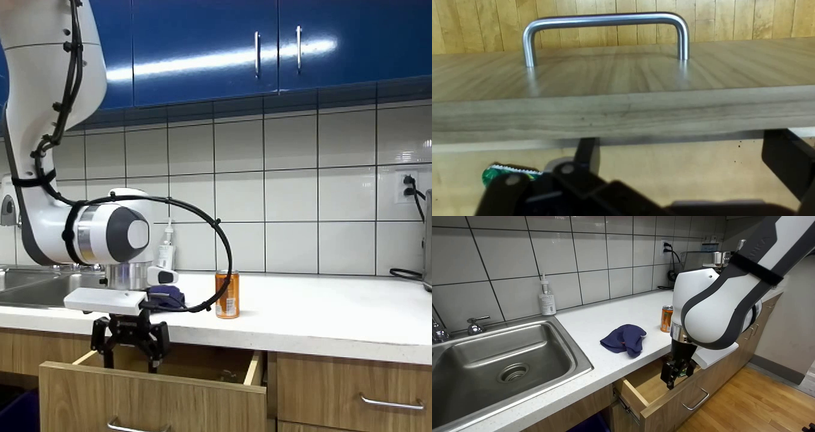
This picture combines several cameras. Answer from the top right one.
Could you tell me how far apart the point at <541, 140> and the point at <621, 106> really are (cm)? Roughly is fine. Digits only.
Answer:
4
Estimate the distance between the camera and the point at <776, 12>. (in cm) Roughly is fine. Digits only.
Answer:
87
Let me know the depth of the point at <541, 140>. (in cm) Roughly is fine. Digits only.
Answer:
14
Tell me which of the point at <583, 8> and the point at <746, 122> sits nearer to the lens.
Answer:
point at <746, 122>
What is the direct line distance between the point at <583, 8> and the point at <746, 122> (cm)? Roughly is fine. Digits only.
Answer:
80
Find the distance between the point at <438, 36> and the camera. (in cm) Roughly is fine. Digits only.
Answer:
89
